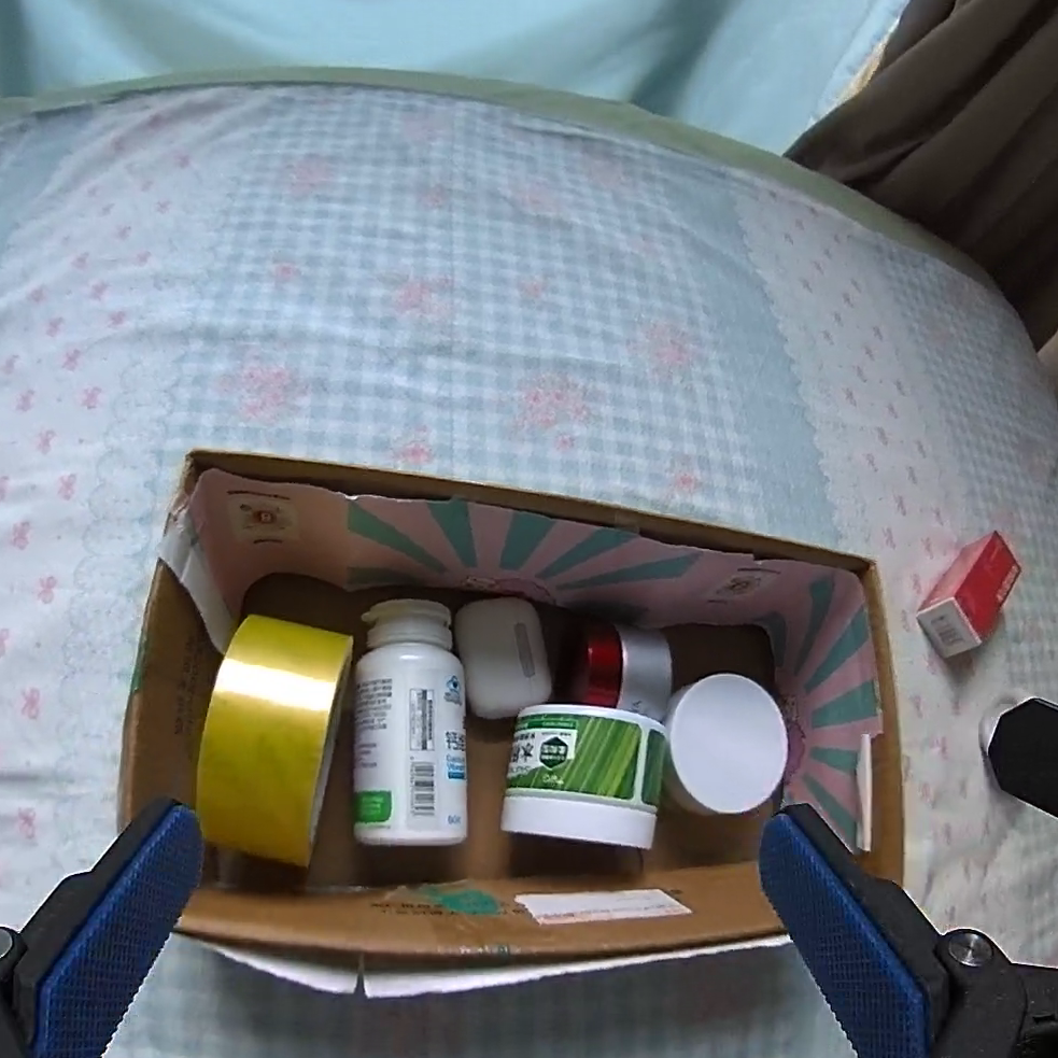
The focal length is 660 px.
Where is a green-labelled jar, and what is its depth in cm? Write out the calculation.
Position in the image: (579, 762)
Edge pixels: (509, 764), (662, 784)
Apparent size = sqrt((662 - 509)**2 + (784 - 764)**2) = 154 px
Real size ~ 6.6 cm
Depth = focal length * real size / apparent size = 660 * 6.6 / 154 = 28.3 cm
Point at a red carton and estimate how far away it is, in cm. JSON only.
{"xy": [969, 598], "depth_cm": 37.4}
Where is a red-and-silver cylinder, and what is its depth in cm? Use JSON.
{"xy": [623, 665], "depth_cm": 29.4}
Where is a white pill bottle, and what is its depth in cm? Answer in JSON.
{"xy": [409, 733], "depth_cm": 26.7}
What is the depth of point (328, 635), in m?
0.250
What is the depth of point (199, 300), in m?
0.362
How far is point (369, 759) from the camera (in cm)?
26.7
